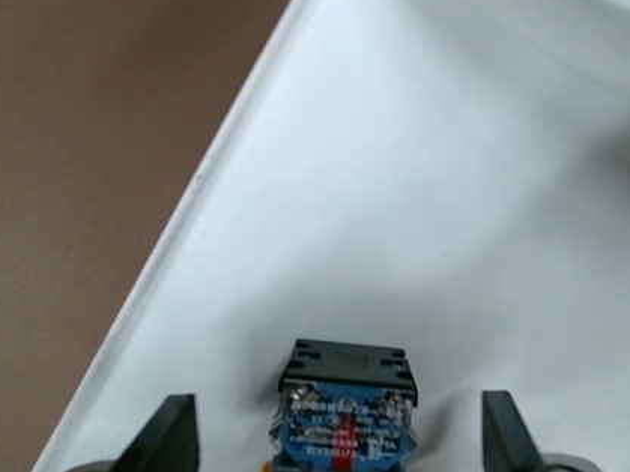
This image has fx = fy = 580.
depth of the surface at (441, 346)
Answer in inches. Around 7.2 inches.
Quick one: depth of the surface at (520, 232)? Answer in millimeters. I'd say 173 millimeters.
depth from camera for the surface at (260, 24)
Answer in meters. Close to 0.364 meters.
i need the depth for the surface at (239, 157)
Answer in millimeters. Approximately 164 millimeters.
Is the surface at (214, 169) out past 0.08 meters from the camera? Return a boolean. true
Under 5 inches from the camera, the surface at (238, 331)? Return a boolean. false
